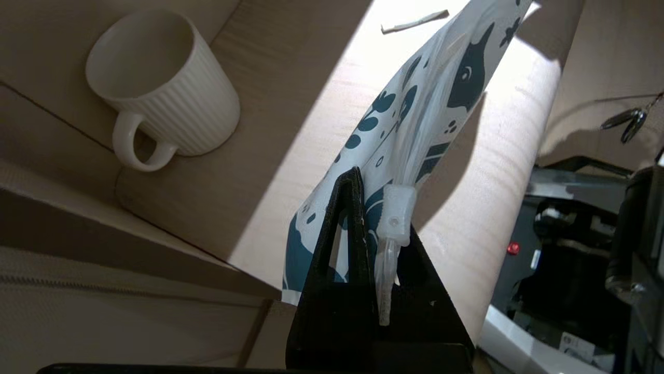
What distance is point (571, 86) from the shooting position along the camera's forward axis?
1.09 m

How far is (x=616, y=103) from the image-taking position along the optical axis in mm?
1038

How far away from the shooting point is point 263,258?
0.28 meters

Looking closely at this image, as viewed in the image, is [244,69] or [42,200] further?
[244,69]

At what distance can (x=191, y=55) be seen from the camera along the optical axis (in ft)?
0.81

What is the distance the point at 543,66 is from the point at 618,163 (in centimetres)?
79.7

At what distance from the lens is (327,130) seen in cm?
31.9

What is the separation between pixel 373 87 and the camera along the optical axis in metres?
0.33

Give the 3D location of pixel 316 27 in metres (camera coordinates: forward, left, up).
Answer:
(0.366, 0.018, 0.182)

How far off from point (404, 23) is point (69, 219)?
0.34 m

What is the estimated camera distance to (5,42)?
0.723 feet

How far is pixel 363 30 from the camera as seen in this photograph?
1.167ft

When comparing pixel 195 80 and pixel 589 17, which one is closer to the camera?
pixel 195 80

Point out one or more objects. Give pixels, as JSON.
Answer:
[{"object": "comb", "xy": [397, 220]}, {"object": "bag", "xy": [441, 93]}]

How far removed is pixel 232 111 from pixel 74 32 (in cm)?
12.9

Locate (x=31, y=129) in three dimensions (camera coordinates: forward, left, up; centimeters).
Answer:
(24.7, 22.4, 4.8)

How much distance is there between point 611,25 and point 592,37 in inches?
3.22

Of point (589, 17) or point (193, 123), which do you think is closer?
point (193, 123)
